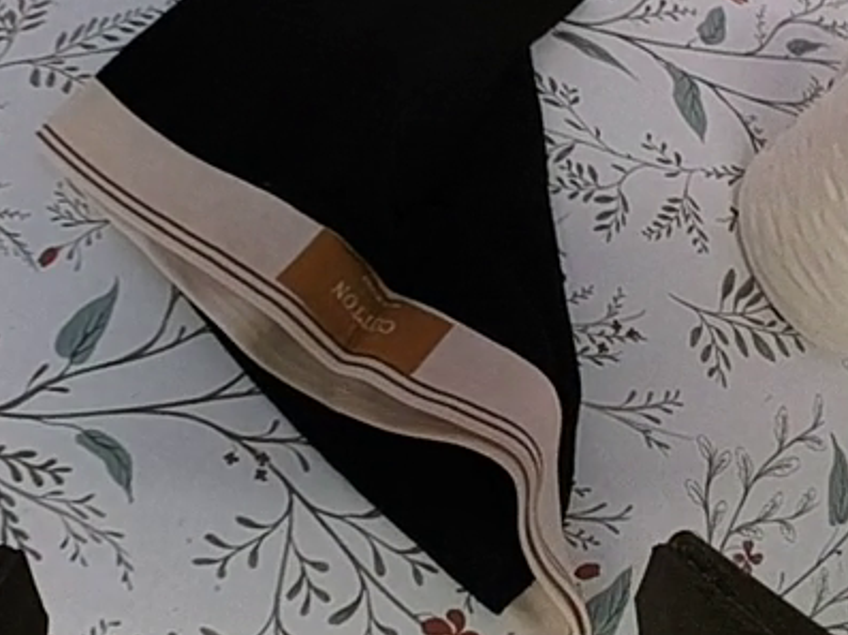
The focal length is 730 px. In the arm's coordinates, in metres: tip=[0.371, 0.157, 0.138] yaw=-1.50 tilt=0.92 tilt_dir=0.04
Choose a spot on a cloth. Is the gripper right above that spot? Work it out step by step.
Cloth: at (344, 71)
Spot straight below the gripper: (325, 578)
Error right in the picture ≈ 0.009 m
Error up in the picture ≈ 0.175 m
Picture right, in the arm's axes = (cos(yaw), sin(yaw)) = (cos(-1.50), sin(-1.50)) = (0.071, -0.997)
Picture up, in the arm's axes = (-sin(yaw), cos(yaw)) = (0.997, 0.071)
Move = error right × picture right + error up × picture up = 0.009 × (0.071, -0.997) + 0.175 × (0.997, 0.071) = (0.175, 0.003) m
New position = tip + move = (0.371, 0.157) + (0.175, 0.003) = (0.546, 0.160) m
Distance to move = √(0.175² + 0.003²) = 0.175 m
Lined up (within 0.02 m)? 0.175 ≥ 0.02, so no
